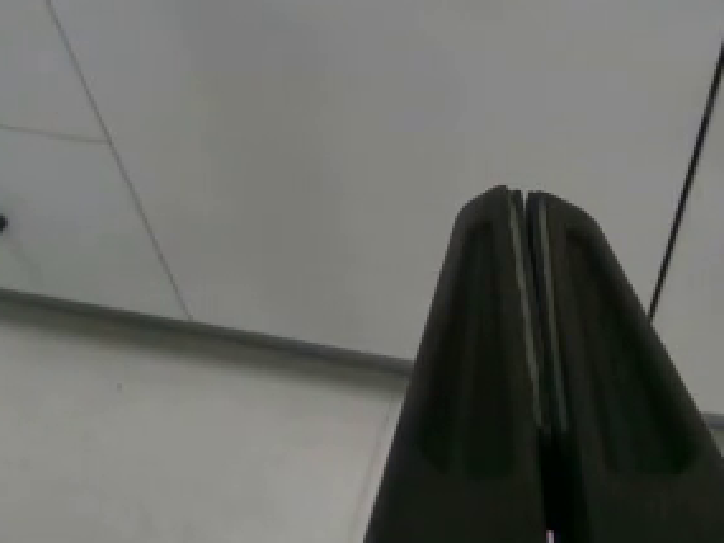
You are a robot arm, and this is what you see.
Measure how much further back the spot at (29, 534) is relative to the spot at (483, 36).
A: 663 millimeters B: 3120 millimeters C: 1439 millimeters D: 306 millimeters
D

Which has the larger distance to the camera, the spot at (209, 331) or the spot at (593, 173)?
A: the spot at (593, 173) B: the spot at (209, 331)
B

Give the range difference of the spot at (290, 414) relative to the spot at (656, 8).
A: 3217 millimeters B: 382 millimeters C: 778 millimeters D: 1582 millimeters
B

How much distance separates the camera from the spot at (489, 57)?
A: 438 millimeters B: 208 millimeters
A

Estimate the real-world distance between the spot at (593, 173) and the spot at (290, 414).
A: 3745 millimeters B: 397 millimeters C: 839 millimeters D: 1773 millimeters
B

